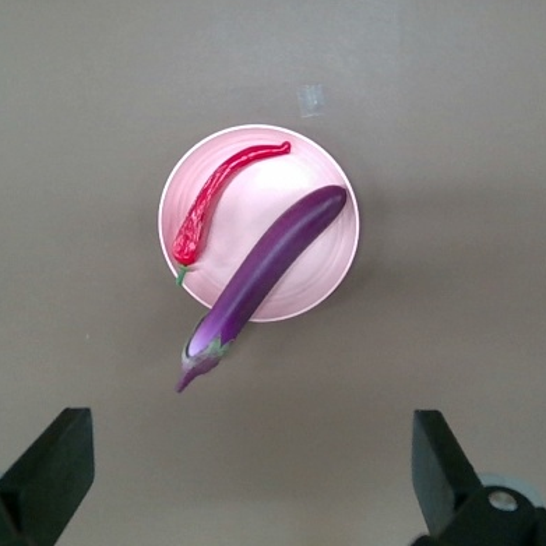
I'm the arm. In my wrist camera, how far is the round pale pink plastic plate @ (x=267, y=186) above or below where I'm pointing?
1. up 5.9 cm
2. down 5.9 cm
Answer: 1
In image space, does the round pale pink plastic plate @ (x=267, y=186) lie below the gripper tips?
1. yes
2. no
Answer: 2
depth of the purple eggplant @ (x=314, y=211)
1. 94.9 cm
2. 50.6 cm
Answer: 2
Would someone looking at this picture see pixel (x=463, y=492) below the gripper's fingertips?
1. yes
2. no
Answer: 1
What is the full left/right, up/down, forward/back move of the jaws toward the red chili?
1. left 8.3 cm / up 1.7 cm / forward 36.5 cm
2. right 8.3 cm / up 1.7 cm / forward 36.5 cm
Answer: 1
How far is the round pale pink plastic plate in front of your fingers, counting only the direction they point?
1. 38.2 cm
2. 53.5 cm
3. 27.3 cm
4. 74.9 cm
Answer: 1
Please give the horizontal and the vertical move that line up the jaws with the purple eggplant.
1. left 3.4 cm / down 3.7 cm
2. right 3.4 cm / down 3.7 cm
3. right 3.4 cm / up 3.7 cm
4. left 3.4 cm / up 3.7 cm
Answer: 3
